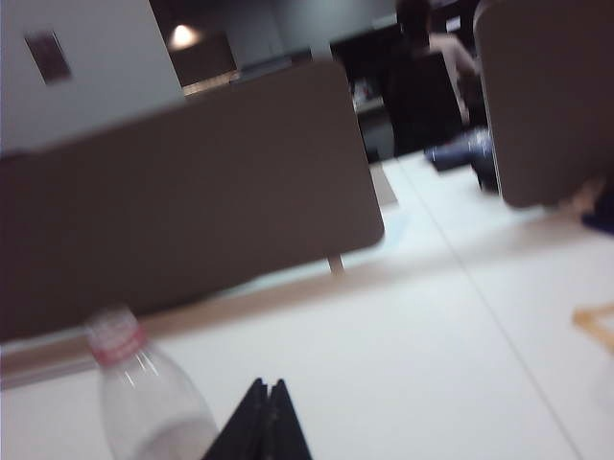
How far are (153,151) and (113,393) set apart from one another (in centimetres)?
52.2

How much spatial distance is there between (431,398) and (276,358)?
226 mm

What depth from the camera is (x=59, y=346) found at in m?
0.86

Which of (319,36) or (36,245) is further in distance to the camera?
(319,36)

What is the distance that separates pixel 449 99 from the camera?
2621mm

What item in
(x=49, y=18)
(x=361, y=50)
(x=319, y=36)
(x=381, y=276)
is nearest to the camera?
(x=381, y=276)

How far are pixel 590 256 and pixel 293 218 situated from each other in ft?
1.48

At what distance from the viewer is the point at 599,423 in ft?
1.22

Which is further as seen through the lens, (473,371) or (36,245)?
(36,245)

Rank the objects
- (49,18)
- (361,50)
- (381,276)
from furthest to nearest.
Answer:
(361,50)
(49,18)
(381,276)

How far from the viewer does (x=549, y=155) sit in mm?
711

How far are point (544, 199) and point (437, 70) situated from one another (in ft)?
6.92

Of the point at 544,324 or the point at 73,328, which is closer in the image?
the point at 544,324

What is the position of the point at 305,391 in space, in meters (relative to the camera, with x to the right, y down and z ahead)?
(-0.008, 0.194, 0.521)

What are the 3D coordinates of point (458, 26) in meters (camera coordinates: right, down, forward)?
(1.221, -1.700, 3.680)

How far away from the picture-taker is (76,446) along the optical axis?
1.824ft

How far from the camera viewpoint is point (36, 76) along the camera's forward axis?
238.7 cm

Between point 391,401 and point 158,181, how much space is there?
20.25 inches

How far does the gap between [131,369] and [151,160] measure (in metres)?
0.52

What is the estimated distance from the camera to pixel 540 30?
640mm

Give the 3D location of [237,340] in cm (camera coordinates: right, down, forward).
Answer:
(-11.7, 17.4, 67.9)

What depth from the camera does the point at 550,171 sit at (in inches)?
28.40

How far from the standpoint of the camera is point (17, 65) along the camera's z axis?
235.8cm
